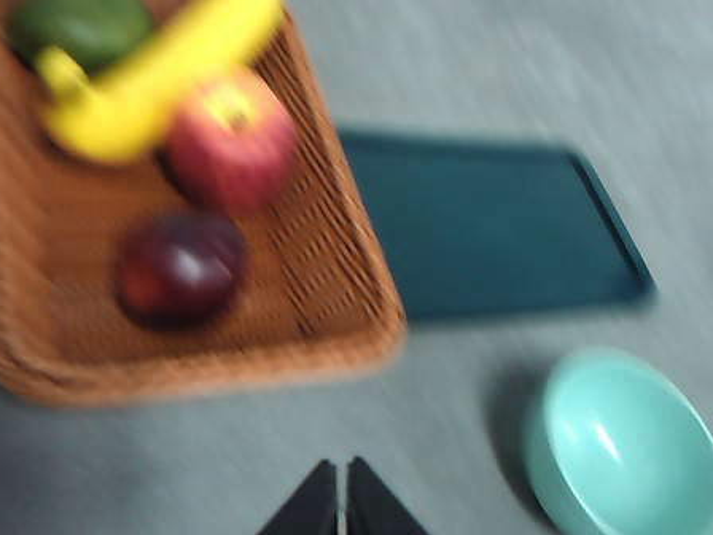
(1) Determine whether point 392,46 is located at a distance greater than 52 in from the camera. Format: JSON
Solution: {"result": false}
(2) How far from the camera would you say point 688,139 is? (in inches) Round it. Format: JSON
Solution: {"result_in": 29}
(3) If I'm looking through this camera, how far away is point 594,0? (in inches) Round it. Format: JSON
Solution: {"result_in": 32}
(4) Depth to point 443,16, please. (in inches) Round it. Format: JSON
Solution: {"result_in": 27}
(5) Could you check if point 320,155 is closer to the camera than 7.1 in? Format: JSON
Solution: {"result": false}
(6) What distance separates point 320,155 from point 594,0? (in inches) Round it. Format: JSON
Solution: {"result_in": 21}
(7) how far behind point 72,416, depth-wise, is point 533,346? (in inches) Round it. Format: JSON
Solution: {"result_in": 6}
